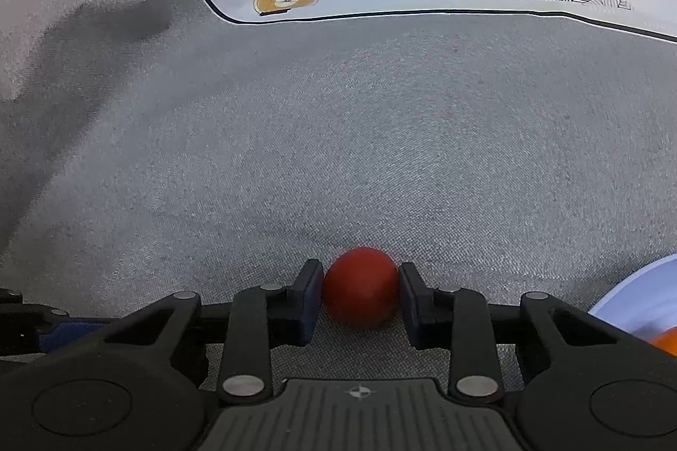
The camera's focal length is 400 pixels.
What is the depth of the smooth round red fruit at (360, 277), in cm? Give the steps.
Actual size ~ 3.0 cm
Edges: (360, 247), (360, 328)
Apparent size = 328 - 247 = 81 px
Depth = focal length * actual size / apparent size = 400 * 3.0 / 81 = 14.8 cm
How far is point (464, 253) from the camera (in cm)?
17.4
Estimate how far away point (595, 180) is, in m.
0.185
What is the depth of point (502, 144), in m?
0.209
